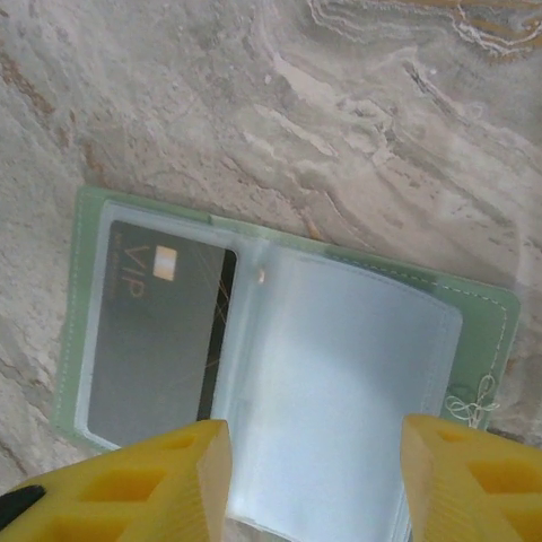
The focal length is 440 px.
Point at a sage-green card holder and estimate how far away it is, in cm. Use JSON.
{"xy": [303, 341], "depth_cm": 13.8}
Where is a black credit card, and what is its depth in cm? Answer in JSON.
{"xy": [167, 282], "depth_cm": 15.4}
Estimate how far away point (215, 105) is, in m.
0.153
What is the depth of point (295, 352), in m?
0.139
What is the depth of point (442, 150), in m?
0.127
